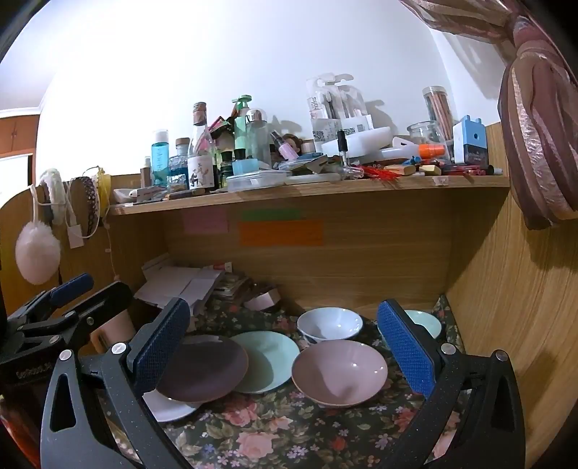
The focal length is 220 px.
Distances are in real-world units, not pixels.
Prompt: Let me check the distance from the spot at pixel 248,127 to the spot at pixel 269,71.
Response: About 0.218 m.

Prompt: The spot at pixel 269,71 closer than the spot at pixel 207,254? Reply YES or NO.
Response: YES.

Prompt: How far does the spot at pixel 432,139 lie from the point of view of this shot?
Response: About 0.276 m.

